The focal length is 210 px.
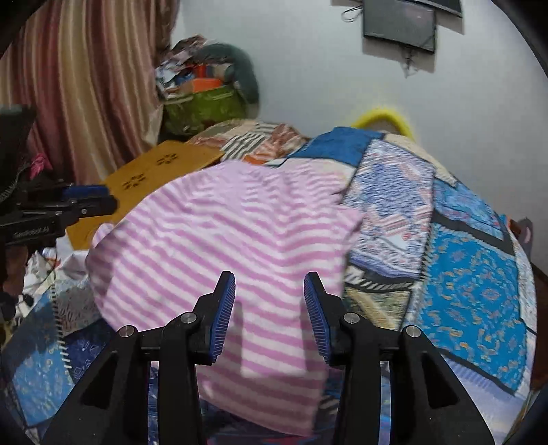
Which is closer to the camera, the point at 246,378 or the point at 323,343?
the point at 323,343

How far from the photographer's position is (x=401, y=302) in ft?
0.635

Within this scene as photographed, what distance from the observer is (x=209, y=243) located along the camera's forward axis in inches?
7.21

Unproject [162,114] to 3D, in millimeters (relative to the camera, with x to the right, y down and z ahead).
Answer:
(-770, -828, 1263)

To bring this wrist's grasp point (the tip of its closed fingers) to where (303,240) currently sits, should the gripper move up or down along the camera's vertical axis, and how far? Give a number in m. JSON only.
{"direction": "up", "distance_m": 0.025}

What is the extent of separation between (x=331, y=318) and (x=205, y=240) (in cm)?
13.6

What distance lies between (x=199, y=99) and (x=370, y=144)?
1115 millimetres

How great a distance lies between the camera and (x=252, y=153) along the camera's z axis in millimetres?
727

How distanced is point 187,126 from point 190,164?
0.917m

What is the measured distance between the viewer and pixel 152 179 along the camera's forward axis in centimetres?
53.1

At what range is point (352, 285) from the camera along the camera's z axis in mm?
261

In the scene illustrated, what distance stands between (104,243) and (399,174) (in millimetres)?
489

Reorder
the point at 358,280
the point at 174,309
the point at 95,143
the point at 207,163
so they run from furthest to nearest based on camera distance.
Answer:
the point at 95,143, the point at 207,163, the point at 358,280, the point at 174,309

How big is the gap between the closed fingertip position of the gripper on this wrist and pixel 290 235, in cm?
6.8

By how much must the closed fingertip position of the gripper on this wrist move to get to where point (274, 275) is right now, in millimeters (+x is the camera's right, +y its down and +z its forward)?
(5, 2, 38)

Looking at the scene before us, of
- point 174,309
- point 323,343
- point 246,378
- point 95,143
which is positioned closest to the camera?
point 323,343

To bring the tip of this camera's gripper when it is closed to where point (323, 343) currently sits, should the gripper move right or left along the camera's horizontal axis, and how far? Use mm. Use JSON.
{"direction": "right", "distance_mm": 21}

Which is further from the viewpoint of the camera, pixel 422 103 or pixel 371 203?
pixel 422 103

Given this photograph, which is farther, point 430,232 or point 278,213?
point 430,232

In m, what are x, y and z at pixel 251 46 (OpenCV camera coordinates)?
(-0.110, -1.256, 1.069)

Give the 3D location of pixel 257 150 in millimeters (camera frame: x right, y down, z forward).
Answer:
(-35, -279, 737)

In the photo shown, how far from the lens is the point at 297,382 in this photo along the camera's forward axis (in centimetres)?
10.4

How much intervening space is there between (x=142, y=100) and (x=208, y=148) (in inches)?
42.57

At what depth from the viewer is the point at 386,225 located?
0.313 meters

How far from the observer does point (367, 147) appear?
0.420 m

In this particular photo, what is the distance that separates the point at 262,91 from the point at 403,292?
1.509 metres

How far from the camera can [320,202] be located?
8.07 inches
